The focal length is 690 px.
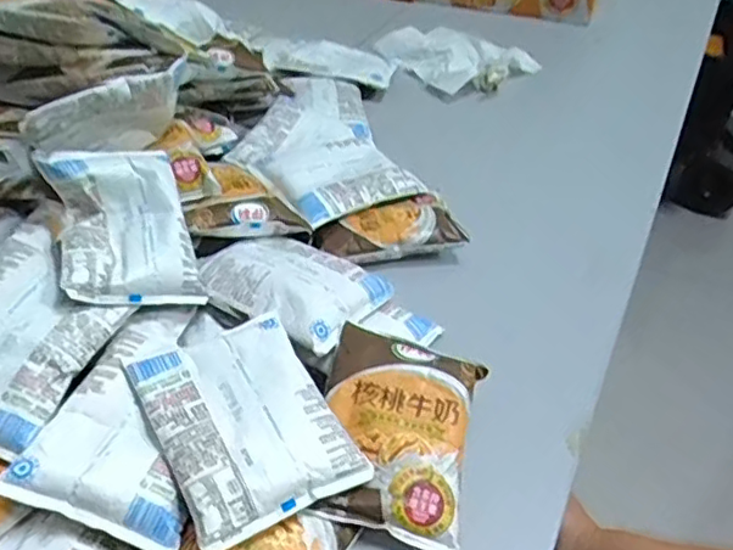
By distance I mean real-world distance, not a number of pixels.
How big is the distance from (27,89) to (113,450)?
29.0cm

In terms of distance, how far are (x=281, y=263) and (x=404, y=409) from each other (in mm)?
140

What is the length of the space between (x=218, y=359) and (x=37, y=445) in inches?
4.14

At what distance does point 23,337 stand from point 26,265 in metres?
0.055

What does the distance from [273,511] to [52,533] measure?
0.115 metres

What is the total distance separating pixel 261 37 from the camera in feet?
2.758

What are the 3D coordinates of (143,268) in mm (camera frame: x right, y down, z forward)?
(-142, -4, 438)

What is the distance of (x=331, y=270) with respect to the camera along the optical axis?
1.605ft

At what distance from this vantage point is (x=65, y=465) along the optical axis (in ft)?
1.173

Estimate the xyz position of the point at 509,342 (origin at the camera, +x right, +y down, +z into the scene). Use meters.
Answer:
(0.184, 0.087, 0.888)

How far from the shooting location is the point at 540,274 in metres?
0.833

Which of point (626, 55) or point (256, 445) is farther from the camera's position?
point (626, 55)

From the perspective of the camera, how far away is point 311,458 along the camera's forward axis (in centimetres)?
37.2

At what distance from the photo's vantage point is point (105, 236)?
453 millimetres

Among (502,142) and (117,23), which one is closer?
(117,23)

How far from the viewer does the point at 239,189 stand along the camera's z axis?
52.5 centimetres

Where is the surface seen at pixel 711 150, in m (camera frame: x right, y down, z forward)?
(0.815, -0.295, 1.631)

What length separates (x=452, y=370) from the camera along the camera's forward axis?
1.406ft

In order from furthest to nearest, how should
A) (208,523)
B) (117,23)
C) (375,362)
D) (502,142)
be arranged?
1. (502,142)
2. (117,23)
3. (375,362)
4. (208,523)

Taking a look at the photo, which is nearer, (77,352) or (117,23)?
(77,352)

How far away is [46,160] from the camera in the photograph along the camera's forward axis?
1.474 feet

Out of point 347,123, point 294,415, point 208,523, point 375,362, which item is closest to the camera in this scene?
point 208,523

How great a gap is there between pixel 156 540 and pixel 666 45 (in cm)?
78.7
